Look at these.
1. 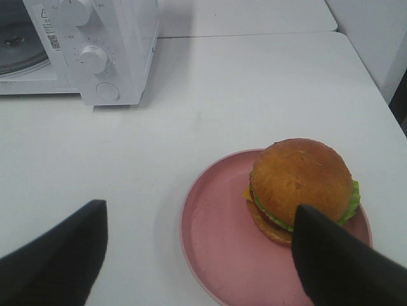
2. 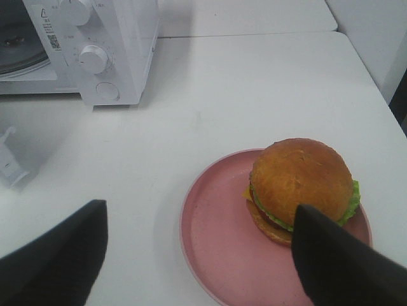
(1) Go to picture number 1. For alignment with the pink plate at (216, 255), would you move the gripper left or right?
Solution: right
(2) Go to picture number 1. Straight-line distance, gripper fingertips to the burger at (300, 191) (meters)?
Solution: roughly 0.196 meters
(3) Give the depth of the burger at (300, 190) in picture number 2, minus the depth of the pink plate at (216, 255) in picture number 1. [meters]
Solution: -0.051 meters
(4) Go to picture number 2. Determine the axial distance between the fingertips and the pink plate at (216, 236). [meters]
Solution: roughly 0.196 meters
